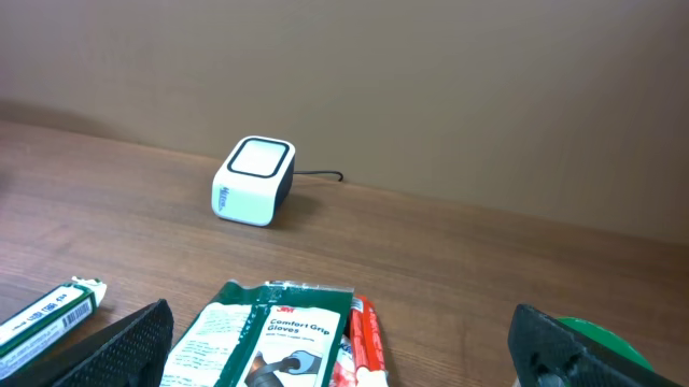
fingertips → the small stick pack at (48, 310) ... 12 inches.
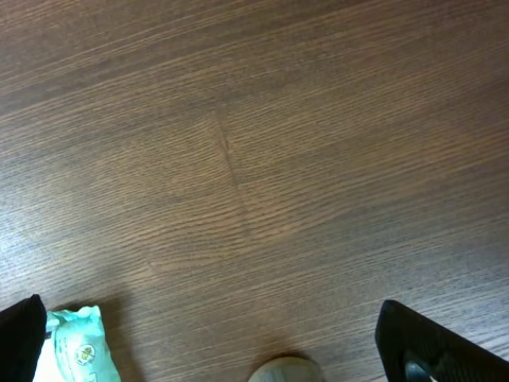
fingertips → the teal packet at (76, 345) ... 6 inches.
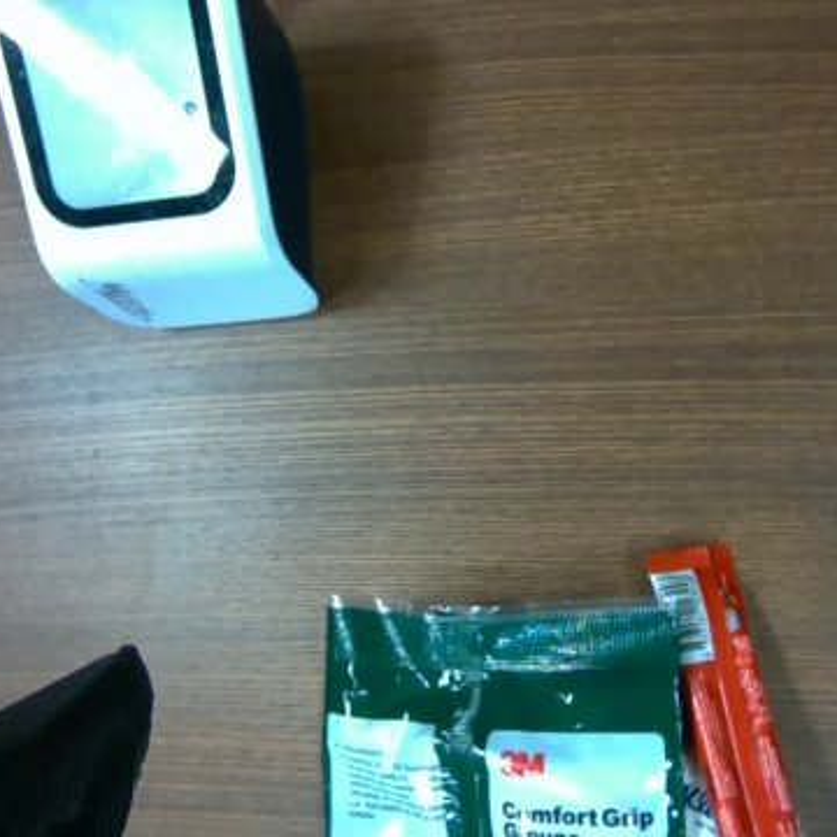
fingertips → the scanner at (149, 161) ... 9 inches.
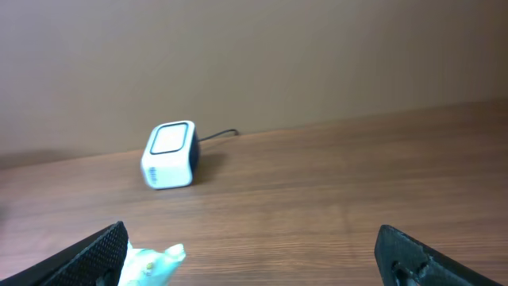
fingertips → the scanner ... 16 inches.
